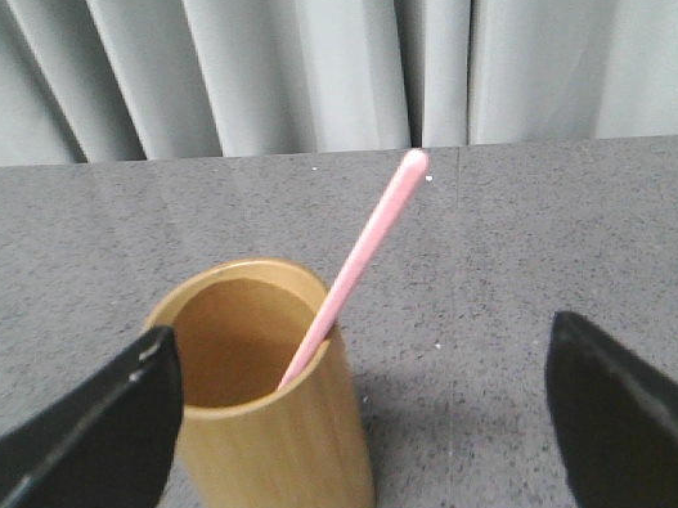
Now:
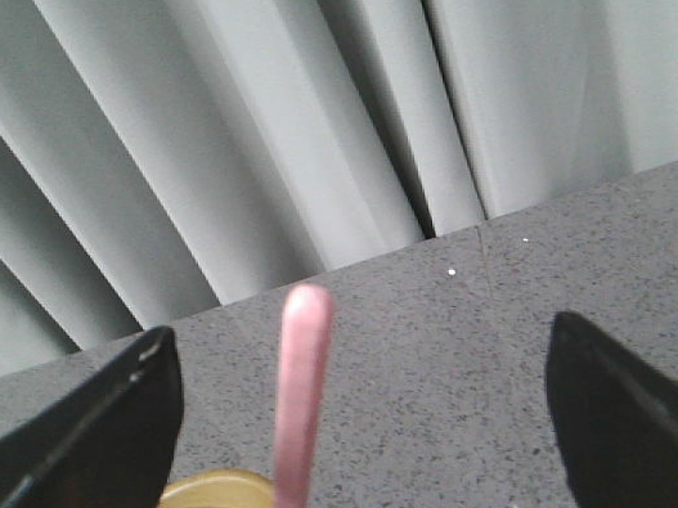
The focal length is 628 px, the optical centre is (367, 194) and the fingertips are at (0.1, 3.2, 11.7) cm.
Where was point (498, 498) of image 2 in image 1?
[427, 339]
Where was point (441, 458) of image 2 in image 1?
[391, 306]
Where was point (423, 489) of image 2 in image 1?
[374, 323]
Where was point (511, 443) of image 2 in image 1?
[445, 307]
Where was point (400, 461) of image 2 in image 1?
[360, 302]
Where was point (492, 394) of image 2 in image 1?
[439, 272]
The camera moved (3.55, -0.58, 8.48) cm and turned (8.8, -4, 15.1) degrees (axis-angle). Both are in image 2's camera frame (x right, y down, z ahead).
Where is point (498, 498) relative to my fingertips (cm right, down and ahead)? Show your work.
Same point in image 1: (427, 339)
Lens distortion: small
Corrected for the turn = (427, 339) rotated by (-8.8, 4, -15.1) degrees = (526, 418)
Shift in y = 418 - 498 = -80 px
Pixels from centre = 418 - 194 = 224 px
Depth = (focal length * move down - pixels from centre * move ahead) / shift = (628 * (-0.58) - 224 * 8.48) / (-80) = (-364.24 - 1899.52) / (-80) = -2263.76 / (-80) = 28.3 cm
Right of the camera ≈ 5.8 cm
Down from the camera ≈ 13.5 cm
Offset = (right, down, depth) - fingertips = (5.8, 13.5, 28.3) - (0.1, 3.2, 11.7) = (5.7, 10.3, 16.6) cm
Between the fingers? no
